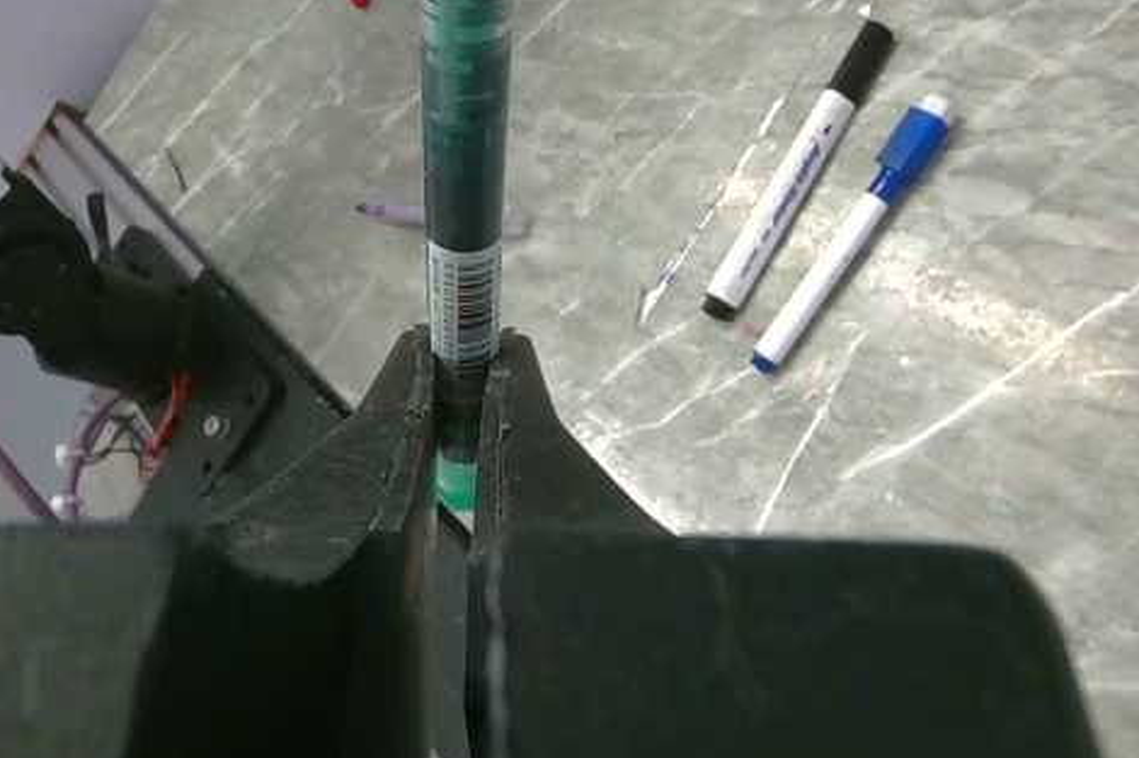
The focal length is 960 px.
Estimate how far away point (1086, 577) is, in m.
0.260
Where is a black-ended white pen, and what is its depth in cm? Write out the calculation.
Location: (737, 274)
Opposite edges: (713, 316), (883, 25)
Size in pixels = √((883 − 713)² + (316 − 25)²) = 337 px
Physical size ≈ 12.2 cm
Depth = focal length × physical size / size in pixels = 960 × 12.2 / 337 = 34.8 cm
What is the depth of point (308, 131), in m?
0.539
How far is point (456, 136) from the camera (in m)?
0.105
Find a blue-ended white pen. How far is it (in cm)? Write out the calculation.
Location: (922, 134)
Opposite edges: (759, 367), (944, 100)
Size in pixels = √((944 − 759)² + (367 − 100)²) = 325 px
Physical size ≈ 10.9 cm
Depth = focal length × physical size / size in pixels = 960 × 10.9 / 325 = 32.2 cm
